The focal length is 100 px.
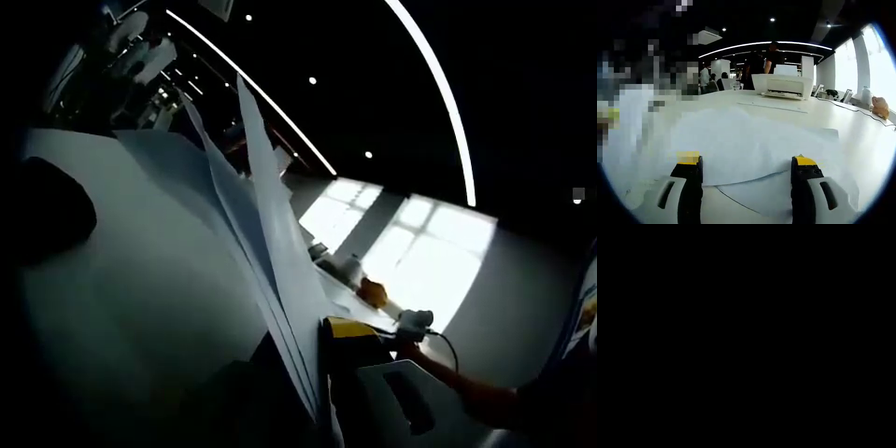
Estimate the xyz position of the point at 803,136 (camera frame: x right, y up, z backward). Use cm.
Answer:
(11.4, -4.6, -17.0)

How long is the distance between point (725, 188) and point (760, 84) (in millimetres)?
647

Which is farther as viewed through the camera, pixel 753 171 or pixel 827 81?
pixel 827 81

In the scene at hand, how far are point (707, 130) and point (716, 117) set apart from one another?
81 millimetres

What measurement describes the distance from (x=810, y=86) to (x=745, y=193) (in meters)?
0.628

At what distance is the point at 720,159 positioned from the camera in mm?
120

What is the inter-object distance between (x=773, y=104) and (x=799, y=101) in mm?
217

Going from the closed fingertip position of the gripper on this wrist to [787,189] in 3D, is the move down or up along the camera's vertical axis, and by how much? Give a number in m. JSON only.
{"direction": "down", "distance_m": 0.024}

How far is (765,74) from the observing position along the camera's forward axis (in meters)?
0.589

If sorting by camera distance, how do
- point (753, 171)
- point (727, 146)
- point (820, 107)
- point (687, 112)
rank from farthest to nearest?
point (820, 107), point (687, 112), point (727, 146), point (753, 171)

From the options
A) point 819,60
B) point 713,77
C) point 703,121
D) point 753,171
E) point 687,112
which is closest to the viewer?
point 753,171

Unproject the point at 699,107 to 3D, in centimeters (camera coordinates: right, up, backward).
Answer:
(-20.2, 2.8, -38.8)

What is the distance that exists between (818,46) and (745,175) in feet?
14.171

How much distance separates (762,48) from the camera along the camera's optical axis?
4.202m

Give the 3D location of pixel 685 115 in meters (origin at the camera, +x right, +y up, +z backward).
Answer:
(-0.202, -0.008, -0.280)

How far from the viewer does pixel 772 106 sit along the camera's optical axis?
38.5 cm

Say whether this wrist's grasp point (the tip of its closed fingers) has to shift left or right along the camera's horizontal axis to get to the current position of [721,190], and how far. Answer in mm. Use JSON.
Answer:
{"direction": "left", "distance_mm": 37}

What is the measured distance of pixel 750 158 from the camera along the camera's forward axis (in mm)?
125

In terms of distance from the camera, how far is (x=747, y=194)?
7.2 cm

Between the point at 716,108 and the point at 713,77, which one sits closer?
the point at 716,108

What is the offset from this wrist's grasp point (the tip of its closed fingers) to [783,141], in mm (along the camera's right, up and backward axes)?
(53, 7, -33)

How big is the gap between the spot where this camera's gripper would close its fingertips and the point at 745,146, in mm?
26

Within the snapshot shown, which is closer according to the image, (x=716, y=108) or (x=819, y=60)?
(x=716, y=108)

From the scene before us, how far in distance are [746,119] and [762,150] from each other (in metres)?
0.126

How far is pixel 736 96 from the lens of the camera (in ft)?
1.996

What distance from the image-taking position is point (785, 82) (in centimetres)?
58.4

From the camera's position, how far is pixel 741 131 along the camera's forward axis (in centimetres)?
19.7
